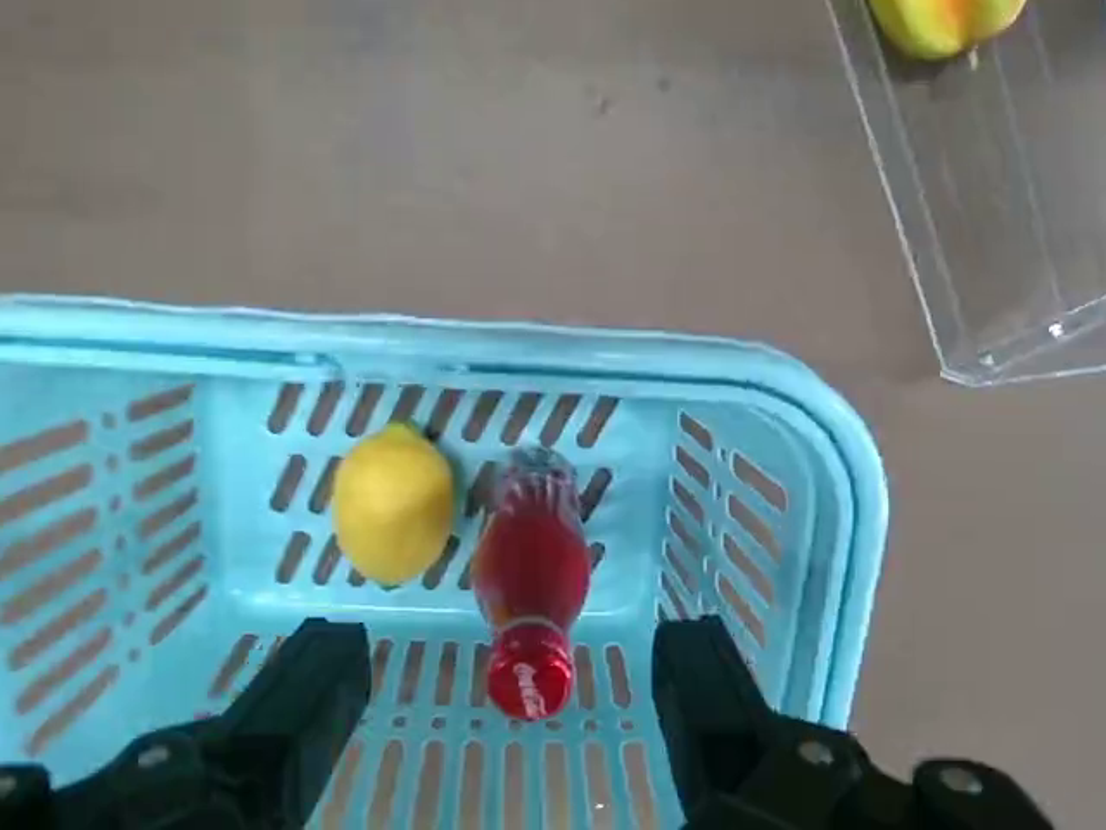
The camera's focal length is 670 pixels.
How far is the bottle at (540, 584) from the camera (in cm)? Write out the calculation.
Actual span: about 4.7 cm
Endpoints: (473, 574), (587, 592)
Apparent span = sqrt((587 - 473)^2 + (592 - 574)^2) = 115 px
Distance from the camera = focal length * actual span / apparent span = 670 * 4.7 / 115 = 27.4 cm
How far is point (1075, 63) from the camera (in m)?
0.347
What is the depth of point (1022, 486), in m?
0.409
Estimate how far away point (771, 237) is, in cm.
36.3
